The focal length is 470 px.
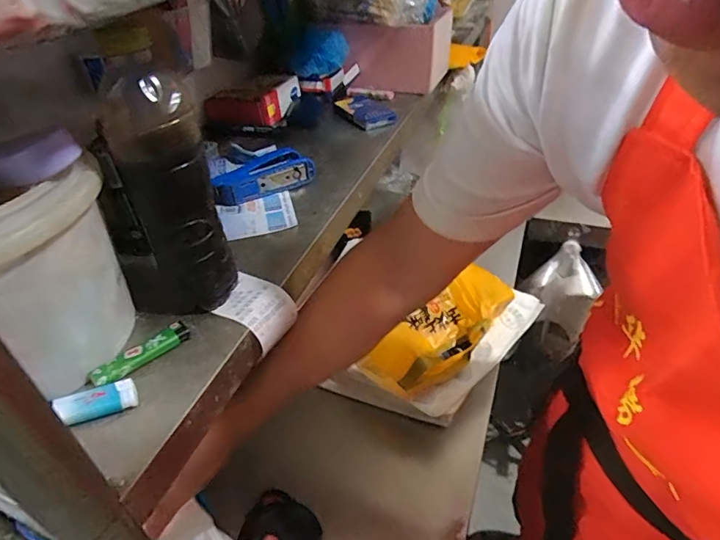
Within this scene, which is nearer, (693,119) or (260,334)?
(693,119)

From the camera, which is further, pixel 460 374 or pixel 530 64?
pixel 460 374

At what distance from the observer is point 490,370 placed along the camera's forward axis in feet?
2.163

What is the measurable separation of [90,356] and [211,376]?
9.5 centimetres

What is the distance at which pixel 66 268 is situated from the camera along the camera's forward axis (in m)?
0.303

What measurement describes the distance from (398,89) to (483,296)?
0.382 meters

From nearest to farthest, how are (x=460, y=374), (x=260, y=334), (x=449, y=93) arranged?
(x=260, y=334) → (x=460, y=374) → (x=449, y=93)

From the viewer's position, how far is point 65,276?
305 mm

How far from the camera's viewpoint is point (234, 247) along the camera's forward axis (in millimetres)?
481

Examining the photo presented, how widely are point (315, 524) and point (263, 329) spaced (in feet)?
0.864

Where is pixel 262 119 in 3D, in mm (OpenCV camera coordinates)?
(-150, -229, 708)

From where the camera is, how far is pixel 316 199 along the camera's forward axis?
557 mm

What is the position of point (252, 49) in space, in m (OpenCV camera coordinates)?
(-0.162, -0.330, 0.696)

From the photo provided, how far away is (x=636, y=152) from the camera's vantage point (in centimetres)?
26.2

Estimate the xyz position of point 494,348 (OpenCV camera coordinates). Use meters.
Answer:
(0.189, 0.112, 0.688)

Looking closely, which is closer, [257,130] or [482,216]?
[482,216]

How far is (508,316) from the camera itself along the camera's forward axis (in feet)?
2.402

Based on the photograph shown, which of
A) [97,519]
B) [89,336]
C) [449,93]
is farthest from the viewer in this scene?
[449,93]

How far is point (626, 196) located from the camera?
28.9 cm

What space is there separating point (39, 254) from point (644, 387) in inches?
14.86

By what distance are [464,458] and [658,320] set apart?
0.407m

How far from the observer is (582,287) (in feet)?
3.464

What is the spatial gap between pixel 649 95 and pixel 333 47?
0.615 meters
